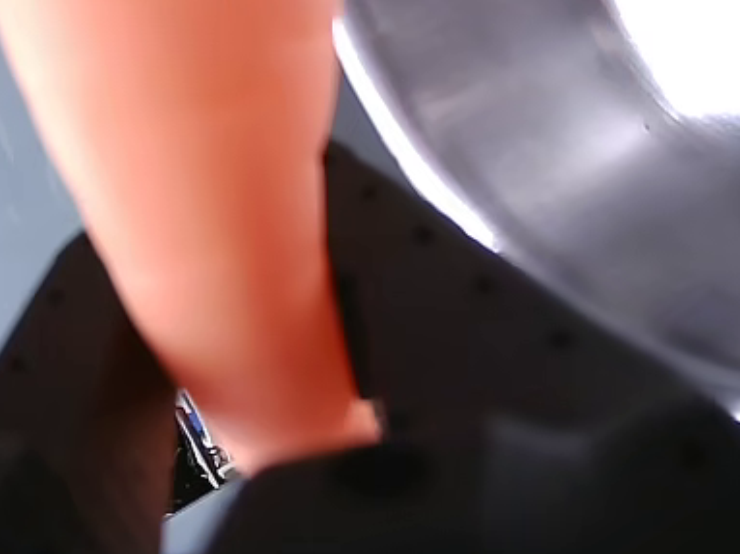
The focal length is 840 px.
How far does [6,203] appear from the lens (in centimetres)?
44.9

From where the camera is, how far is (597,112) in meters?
0.250

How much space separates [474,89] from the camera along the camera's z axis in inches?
9.61

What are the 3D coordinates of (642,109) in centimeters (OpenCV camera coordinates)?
(8.8, -5.3, 25.1)

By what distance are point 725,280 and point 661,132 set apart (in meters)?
0.063

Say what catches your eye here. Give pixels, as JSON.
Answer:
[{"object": "carrot", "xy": [180, 97]}]

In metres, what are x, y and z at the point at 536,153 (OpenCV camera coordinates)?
(0.049, -0.036, 0.243)

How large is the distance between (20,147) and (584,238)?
33.6 centimetres

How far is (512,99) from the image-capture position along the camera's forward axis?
247 millimetres

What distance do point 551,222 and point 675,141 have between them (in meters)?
0.054

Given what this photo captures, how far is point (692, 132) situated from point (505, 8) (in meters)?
0.071

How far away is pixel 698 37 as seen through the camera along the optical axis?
0.770 feet

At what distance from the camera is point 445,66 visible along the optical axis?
0.796 ft

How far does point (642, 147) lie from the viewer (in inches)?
9.68

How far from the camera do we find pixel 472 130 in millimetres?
241
